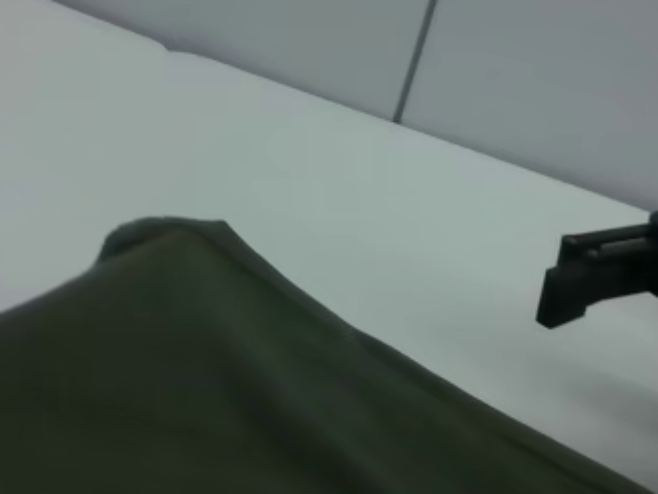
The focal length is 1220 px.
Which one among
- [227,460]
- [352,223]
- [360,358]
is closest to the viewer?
[227,460]

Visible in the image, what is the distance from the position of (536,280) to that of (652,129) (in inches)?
8.97

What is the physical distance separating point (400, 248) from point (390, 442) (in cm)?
21.4

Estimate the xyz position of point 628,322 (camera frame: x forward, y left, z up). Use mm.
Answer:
(648, -153, -38)

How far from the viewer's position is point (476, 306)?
61.2 centimetres

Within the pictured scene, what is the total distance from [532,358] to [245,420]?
183mm

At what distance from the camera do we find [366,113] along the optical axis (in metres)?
0.902

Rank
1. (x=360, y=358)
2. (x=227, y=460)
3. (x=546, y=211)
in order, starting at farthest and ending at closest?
(x=546, y=211)
(x=360, y=358)
(x=227, y=460)

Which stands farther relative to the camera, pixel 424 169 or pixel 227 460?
pixel 424 169

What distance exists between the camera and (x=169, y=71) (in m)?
0.867

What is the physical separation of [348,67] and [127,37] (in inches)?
6.70

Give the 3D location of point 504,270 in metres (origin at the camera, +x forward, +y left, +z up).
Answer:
(0.670, -0.094, -0.012)

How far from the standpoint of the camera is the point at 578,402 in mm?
540

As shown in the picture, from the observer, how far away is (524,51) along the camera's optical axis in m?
0.857

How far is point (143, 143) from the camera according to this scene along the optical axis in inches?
27.63

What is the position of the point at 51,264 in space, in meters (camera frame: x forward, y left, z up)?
(0.519, 0.120, -0.008)

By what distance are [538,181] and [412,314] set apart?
1.006ft

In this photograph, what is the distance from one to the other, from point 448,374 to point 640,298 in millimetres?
197

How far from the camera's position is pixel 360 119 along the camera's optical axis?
2.903 feet

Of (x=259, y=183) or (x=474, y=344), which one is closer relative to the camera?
(x=474, y=344)

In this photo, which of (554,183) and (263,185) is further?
(554,183)

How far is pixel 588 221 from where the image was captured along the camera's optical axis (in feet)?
2.607

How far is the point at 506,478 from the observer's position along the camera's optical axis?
17.95 inches
